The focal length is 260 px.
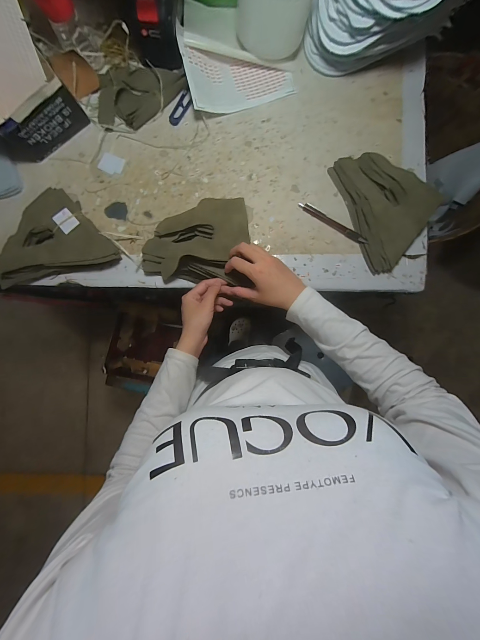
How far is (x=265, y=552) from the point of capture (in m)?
0.142

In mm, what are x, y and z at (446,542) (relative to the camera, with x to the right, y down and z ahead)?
(115, 124, 144)

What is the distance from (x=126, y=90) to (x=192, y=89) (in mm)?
126

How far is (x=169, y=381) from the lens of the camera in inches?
15.26

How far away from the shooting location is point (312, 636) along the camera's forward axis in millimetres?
113

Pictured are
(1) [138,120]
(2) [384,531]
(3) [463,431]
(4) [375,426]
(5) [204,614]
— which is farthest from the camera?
(1) [138,120]

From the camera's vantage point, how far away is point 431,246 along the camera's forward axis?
4.521 ft

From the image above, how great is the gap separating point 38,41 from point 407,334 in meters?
1.688

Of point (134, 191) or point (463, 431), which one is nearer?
point (463, 431)

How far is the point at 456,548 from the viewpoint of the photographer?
0.142 meters

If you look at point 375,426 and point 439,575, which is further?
point 375,426

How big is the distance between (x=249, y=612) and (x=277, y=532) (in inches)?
1.39

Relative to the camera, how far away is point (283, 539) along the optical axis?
0.146m

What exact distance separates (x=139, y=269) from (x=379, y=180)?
1.581 feet

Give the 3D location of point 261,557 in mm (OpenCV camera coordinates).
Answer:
(12, 128, 140)

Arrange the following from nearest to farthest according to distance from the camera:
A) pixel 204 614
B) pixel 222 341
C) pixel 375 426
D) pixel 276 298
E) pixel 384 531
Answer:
1. pixel 204 614
2. pixel 384 531
3. pixel 375 426
4. pixel 276 298
5. pixel 222 341

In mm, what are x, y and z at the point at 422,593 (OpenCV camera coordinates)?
(88, 131, 124)

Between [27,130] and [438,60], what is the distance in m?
1.396

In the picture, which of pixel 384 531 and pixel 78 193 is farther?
pixel 78 193

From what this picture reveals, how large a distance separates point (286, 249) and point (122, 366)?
600 mm

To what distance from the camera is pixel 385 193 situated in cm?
48.3

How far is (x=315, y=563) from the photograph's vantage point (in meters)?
0.135

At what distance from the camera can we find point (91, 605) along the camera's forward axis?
139 millimetres
